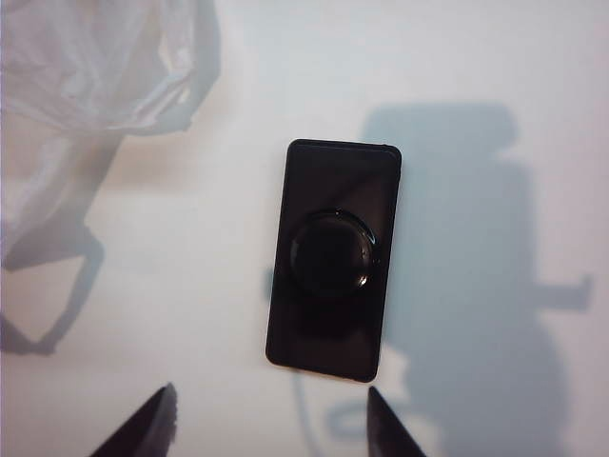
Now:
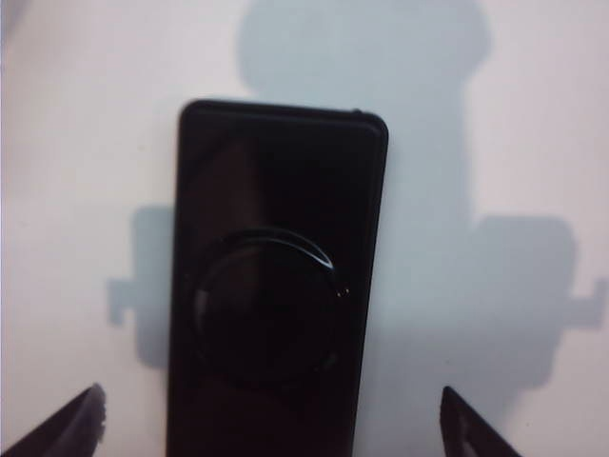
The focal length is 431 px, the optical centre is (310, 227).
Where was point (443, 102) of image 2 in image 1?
[436, 142]
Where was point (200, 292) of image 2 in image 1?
[294, 243]
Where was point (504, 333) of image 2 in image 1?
[477, 282]
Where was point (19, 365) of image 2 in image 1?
[178, 295]
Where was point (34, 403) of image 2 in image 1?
[184, 320]
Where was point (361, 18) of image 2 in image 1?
[388, 97]
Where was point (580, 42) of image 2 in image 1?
[515, 108]
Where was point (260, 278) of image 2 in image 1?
[326, 236]
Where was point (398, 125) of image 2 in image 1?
[409, 154]
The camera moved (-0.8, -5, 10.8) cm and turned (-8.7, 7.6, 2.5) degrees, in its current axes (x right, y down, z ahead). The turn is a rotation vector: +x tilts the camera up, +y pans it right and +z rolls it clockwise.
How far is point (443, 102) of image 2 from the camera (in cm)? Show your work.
Match in image 1: (436, 142)
Lens distortion: small
Corrected for the turn = (436, 142) rotated by (8.7, -7.6, -2.5) degrees = (375, 71)
Disparity in x = 375 - 443 = -68 px
Pixels from centre = 375 - 310 = 65 px
Depth = (focal length * move right - pixels from centre * move ahead) / disparity = (431 * (-0.8) - 65 * 10.8) / (-68) = (-344.8 - 702) / (-68) = -1046.8 / (-68) = 15.4 cm
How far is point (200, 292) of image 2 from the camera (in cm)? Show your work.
Match in image 1: (294, 243)
Lens distortion: small
Corrected for the turn = (294, 243) rotated by (8.7, -7.6, -2.5) degrees = (235, 179)
Disparity in y = 179 - 292 = -113 px
Pixels from centre = 179 - 227 = -48 px
Depth = (focal length * move down - pixels from centre * move ahead) / disparity = (431 * (-5) - (-48) * 10.8) / (-113) = (-2155 - (-518.4)) / (-113) = -1636.6 / (-113) = 14.5 cm
